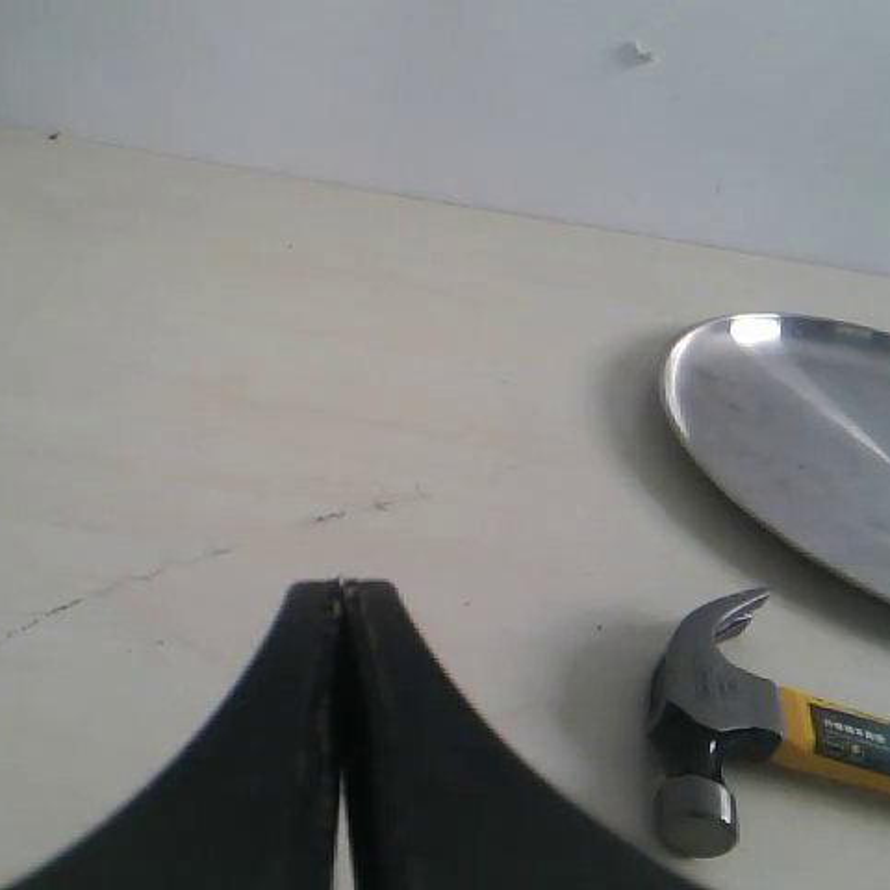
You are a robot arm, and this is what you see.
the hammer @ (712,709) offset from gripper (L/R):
right 12 centimeters
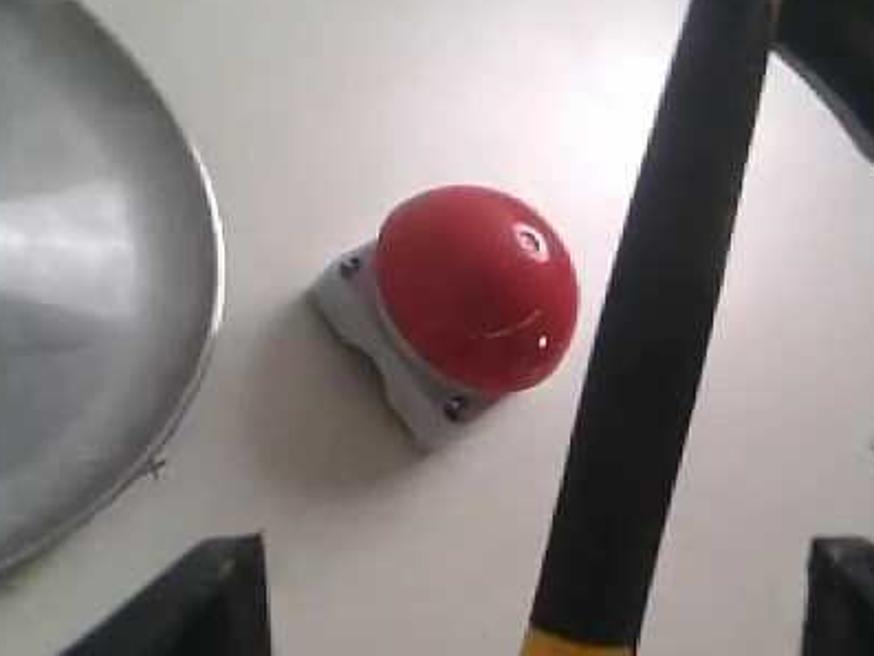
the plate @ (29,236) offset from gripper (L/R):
left 18 centimeters
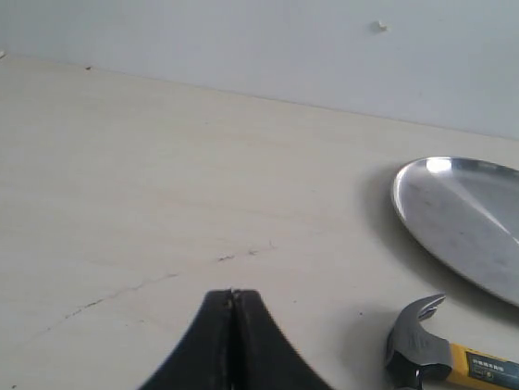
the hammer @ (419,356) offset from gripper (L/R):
right 12 centimeters
